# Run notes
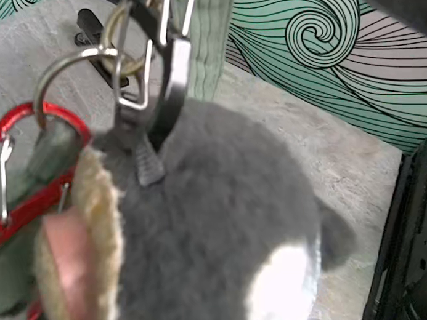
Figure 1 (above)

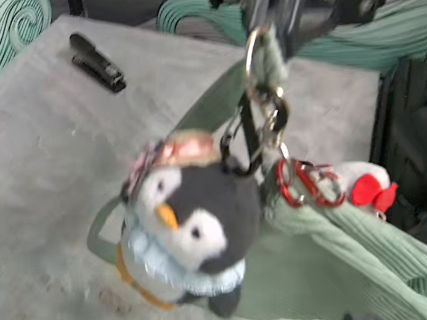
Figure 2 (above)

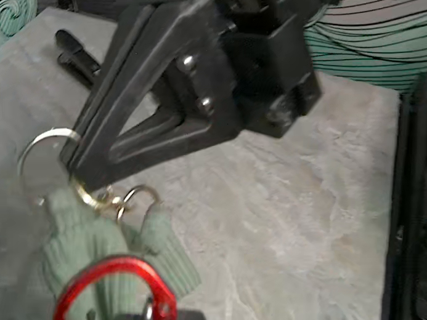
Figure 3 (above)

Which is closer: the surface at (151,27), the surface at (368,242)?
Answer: The surface at (151,27)
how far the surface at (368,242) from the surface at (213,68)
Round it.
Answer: 16 inches
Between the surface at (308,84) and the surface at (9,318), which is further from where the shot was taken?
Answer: The surface at (9,318)
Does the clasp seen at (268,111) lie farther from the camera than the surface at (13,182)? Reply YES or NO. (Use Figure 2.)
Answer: NO
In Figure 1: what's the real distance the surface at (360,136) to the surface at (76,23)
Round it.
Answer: 21 inches
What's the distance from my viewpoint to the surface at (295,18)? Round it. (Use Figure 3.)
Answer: 7 inches
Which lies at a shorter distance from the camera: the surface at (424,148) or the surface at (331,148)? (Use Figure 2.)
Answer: The surface at (424,148)
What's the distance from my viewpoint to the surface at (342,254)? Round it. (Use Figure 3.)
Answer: 21 inches
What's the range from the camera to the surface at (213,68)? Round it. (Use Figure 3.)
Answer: 7 inches
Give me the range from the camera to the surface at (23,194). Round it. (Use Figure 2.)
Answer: 23 inches
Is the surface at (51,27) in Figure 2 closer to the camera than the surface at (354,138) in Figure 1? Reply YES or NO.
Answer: NO
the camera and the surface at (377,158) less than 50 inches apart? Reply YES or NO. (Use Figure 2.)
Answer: YES
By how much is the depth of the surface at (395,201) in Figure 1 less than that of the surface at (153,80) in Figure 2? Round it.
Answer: 4 inches
